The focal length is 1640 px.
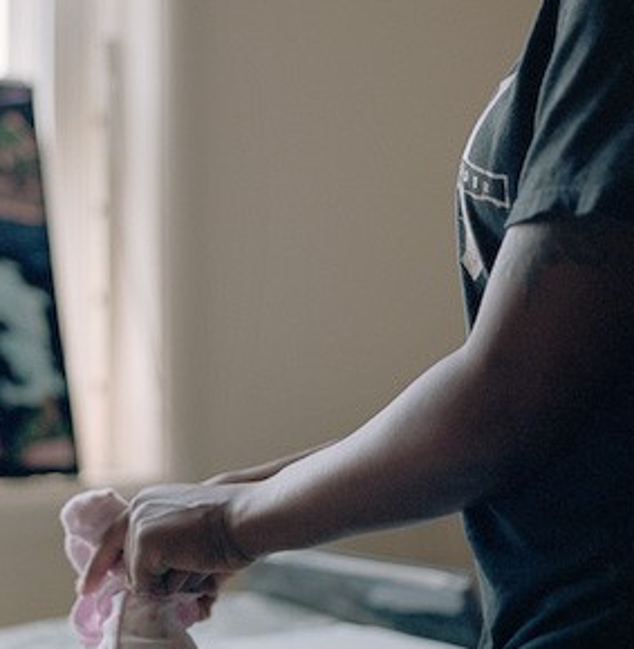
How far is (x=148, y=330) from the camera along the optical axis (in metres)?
2.90

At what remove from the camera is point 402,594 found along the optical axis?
98.6 inches

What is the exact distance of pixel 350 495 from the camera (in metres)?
0.91

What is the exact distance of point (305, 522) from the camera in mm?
937

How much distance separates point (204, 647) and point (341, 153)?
122cm

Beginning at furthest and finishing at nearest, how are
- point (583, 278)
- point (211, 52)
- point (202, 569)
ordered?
point (211, 52) → point (202, 569) → point (583, 278)

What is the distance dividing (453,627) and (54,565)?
27.7 inches

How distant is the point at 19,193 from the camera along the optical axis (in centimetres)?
276

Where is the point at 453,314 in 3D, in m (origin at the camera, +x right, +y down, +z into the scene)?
(0.26, -0.02, 3.22)

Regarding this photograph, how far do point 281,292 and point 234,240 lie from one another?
140 mm

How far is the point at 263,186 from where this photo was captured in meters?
3.01

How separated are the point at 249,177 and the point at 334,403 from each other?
0.46m

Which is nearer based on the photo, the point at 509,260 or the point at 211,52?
the point at 509,260

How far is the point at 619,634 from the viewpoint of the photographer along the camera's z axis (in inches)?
34.4

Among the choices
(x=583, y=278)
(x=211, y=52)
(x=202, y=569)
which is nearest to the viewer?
(x=583, y=278)

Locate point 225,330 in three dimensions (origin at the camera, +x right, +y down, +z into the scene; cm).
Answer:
(-17, 1, 297)

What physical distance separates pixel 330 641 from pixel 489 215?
1292mm

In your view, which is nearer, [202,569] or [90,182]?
[202,569]

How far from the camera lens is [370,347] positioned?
314 cm

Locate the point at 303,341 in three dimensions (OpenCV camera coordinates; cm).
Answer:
(-3, 3, 307)

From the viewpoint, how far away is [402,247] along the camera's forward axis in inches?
125

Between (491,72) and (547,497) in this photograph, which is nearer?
(547,497)

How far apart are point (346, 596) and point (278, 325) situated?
2.12 feet
